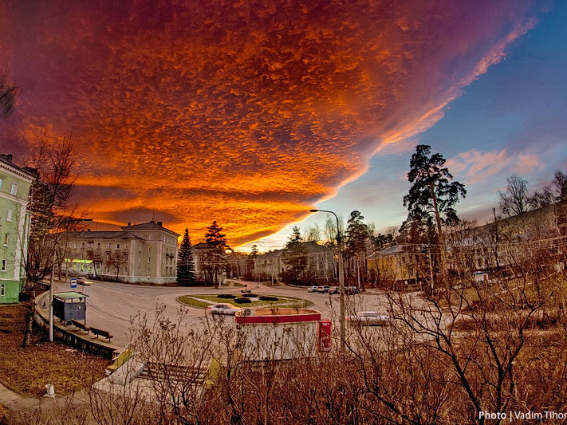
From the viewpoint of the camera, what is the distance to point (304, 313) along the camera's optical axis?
13667 mm

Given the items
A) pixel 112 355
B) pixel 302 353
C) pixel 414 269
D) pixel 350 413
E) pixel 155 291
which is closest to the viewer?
pixel 350 413

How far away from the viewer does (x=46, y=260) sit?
1895 centimetres

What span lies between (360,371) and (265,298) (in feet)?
125

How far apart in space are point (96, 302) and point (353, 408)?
37058 mm

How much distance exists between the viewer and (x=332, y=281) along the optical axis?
2512 inches

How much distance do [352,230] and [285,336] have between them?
56.5 m

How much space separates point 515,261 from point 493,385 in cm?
260

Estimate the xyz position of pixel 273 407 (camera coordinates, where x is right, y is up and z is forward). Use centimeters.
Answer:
(-19, -357, 592)

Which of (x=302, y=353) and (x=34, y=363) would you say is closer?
(x=302, y=353)

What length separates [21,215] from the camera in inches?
1166

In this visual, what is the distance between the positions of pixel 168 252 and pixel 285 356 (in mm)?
66418

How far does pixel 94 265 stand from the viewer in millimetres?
67273

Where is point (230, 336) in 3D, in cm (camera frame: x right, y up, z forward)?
(-119, -279, 724)

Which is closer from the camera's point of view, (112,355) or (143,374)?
(143,374)

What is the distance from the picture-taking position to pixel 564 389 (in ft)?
20.0

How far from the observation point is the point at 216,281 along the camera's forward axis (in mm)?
64092

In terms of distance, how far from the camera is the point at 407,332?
7.85 m

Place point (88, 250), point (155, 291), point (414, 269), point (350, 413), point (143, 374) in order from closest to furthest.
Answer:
point (350, 413)
point (414, 269)
point (143, 374)
point (155, 291)
point (88, 250)

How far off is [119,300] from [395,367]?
128 ft

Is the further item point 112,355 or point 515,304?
point 112,355

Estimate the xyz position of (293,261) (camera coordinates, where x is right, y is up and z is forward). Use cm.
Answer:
(221, -1062, 7024)

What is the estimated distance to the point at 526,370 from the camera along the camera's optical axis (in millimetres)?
7133
